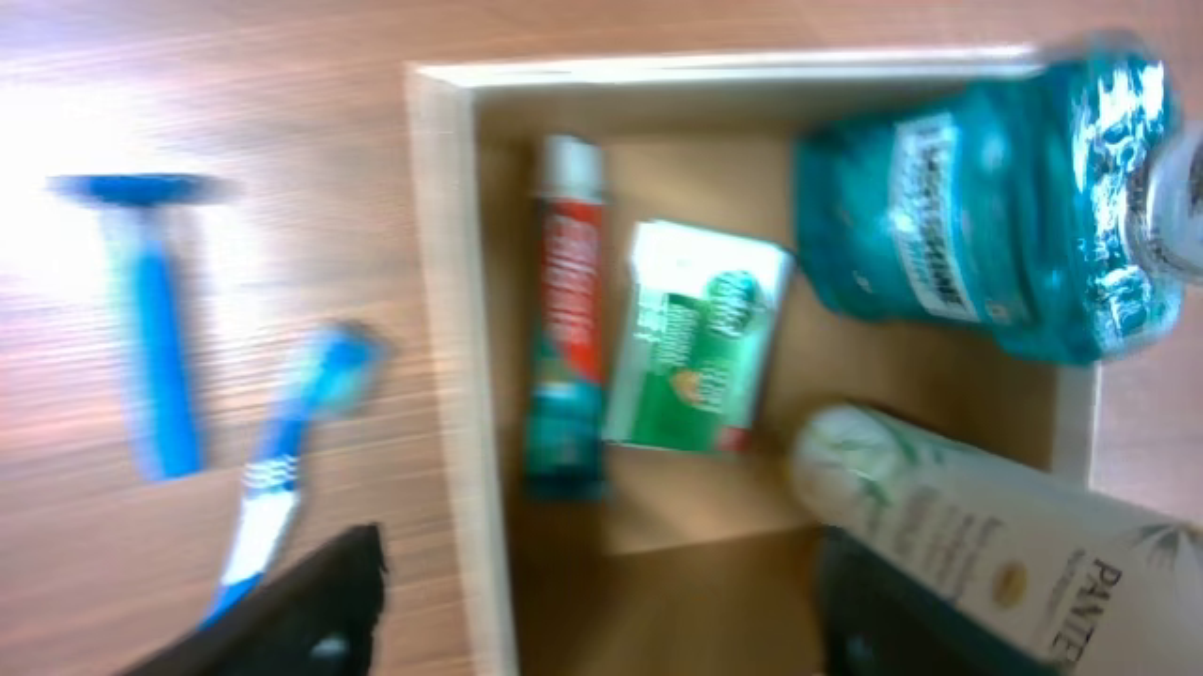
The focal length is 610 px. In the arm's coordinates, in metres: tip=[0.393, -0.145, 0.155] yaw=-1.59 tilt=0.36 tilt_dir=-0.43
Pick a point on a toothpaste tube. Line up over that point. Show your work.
Toothpaste tube: at (566, 406)
Spot straight below the gripper: (546, 376)
Gap right in the image ≈ 0.008 m
Gap up in the image ≈ -0.012 m
Image right, in the arm's axes = (cos(yaw), sin(yaw)) = (cos(-1.59), sin(-1.59)) = (-0.019, -1.000)
Image up, in the arm's axes = (-sin(yaw), cos(yaw)) = (1.000, -0.019)
Move = gap right × image right + gap up × image up = 0.008 × (-0.019, -1.000) + (-0.012) × (1.000, -0.019) = (-0.012, -0.008) m
New position = tip + move = (0.393, -0.145) + (-0.012, -0.008) = (0.381, -0.153) m
Length of the move = √((-0.012)² + (-0.008)²) = 0.014 m
Lined up before the move (within 0.02 m)? 0.014 < 0.02, so yes
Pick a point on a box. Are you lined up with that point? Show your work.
Box: at (649, 583)
Spot straight below the gripper: (546, 376)
Gap right in the image ≈ 0.043 m
Gap up in the image ≈ -0.090 m
Image right, in the arm's axes = (cos(yaw), sin(yaw)) = (cos(-1.59), sin(-1.59)) = (-0.019, -1.000)
Image up, in the arm's axes = (-sin(yaw), cos(yaw)) = (1.000, -0.019)
Move = gap right × image right + gap up × image up = 0.043 × (-0.019, -1.000) + (-0.090) × (1.000, -0.019) = (-0.091, -0.041) m
New position = tip + move = (0.393, -0.145) + (-0.091, -0.041) = (0.302, -0.186) m
Length of the move = √((-0.091)² + (-0.041)²) = 0.100 m
Lined up (within 0.02 m)? 0.100 ≥ 0.02, so no
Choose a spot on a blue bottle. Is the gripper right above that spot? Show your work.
Blue bottle: at (1000, 205)
Spot straight below the gripper: (546, 376)
Gap right in the image ≈ 0.110 m
Gap up in the image ≈ 0.061 m
Image right, in the arm's axes = (cos(yaw), sin(yaw)) = (cos(-1.59), sin(-1.59)) = (-0.019, -1.000)
Image up, in the arm's axes = (-sin(yaw), cos(yaw)) = (1.000, -0.019)
Move = gap right × image right + gap up × image up = 0.110 × (-0.019, -1.000) + 0.061 × (1.000, -0.019) = (0.059, -0.111) m
New position = tip + move = (0.393, -0.145) + (0.059, -0.111) = (0.452, -0.256) m
Length of the move = √(0.059² + (-0.111)²) = 0.126 m
Lined up (within 0.02 m)? 0.126 ≥ 0.02, so no
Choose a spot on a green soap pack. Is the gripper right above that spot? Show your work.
Green soap pack: at (707, 275)
Spot straight below the gripper: (546, 376)
Gap right in the image ≈ 0.060 m
Gap up in the image ≈ 0.040 m
Image right, in the arm's axes = (cos(yaw), sin(yaw)) = (cos(-1.59), sin(-1.59)) = (-0.019, -1.000)
Image up, in the arm's axes = (-sin(yaw), cos(yaw)) = (1.000, -0.019)
Move = gap right × image right + gap up × image up = 0.060 × (-0.019, -1.000) + 0.040 × (1.000, -0.019) = (0.039, -0.061) m
New position = tip + move = (0.393, -0.145) + (0.039, -0.061) = (0.432, -0.206) m
Length of the move = √(0.039² + (-0.061)²) = 0.072 m
Lined up (within 0.02 m)? 0.072 ≥ 0.02, so no
